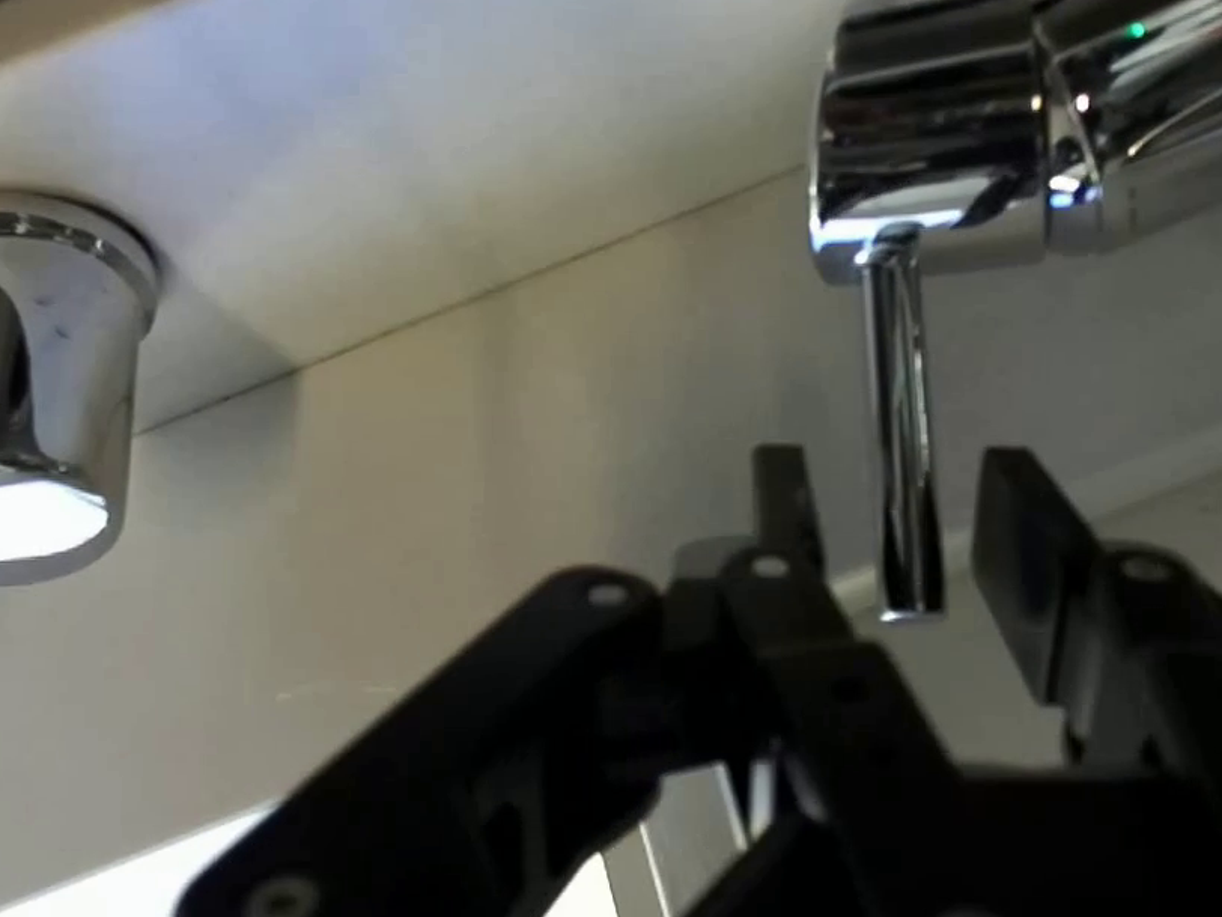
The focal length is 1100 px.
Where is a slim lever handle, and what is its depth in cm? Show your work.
Pixel: (888, 265)
Edges: (888, 236), (913, 618)
Apparent size = sqrt((913 - 888)^2 + (618 - 236)^2) = 383 px
Actual size: about 5.9 cm
Distance from the camera = focal length * actual size / apparent size = 1100 * 5.9 / 383 = 16.9 cm
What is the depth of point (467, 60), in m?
0.211
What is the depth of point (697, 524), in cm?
22.6
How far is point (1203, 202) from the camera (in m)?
0.174
